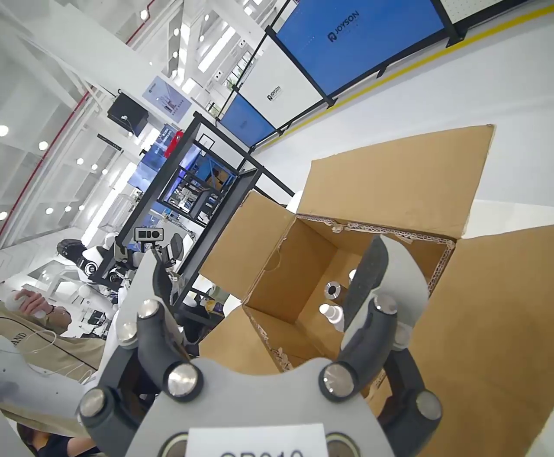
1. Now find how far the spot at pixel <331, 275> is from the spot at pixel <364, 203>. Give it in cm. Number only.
24.7
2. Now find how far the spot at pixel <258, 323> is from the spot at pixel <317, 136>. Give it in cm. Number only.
225.9
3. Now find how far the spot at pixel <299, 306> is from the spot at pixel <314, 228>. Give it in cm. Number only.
19.4
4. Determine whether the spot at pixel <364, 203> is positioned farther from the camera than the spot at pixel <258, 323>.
no
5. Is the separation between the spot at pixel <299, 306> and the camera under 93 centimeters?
yes
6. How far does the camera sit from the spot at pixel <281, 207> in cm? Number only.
46.2
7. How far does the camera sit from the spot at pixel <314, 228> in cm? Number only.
46.9
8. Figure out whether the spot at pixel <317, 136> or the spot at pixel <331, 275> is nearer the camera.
spot at pixel <331, 275>
